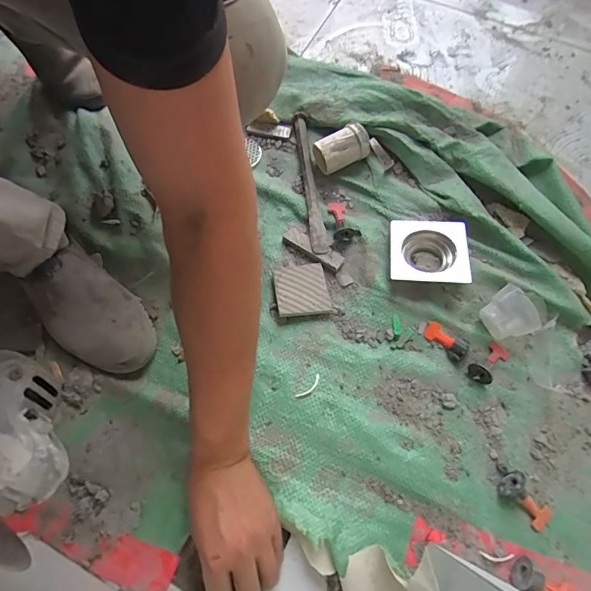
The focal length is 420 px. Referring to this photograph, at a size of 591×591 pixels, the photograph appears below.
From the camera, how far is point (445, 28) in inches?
29.82

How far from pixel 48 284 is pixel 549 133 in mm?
767

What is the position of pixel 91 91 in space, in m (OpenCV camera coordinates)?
(-0.330, -0.332, 0.675)

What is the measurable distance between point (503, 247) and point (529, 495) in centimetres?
30.9

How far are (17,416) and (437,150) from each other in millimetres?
607

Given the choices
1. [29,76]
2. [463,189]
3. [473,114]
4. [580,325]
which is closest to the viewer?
[580,325]

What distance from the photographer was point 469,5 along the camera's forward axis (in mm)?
780

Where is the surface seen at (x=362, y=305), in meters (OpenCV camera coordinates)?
(0.090, 0.014, 0.558)

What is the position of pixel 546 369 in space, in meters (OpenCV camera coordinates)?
(0.317, 0.093, 0.522)

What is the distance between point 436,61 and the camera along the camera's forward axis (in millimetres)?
733

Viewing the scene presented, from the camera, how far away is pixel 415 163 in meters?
0.621

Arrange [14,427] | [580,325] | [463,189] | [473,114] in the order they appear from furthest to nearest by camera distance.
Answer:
[473,114] > [463,189] > [580,325] > [14,427]

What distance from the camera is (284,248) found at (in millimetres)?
591

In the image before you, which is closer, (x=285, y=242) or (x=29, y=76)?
(x=285, y=242)

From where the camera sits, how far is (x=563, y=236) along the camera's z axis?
21.78 inches

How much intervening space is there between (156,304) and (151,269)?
0.051 meters

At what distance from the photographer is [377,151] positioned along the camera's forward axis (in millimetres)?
619

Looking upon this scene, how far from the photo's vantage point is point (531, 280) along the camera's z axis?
1.815ft

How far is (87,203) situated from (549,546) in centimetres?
73.5

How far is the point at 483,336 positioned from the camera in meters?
0.539

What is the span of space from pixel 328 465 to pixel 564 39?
85.4cm

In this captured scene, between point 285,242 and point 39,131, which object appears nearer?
point 285,242

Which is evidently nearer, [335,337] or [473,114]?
[335,337]
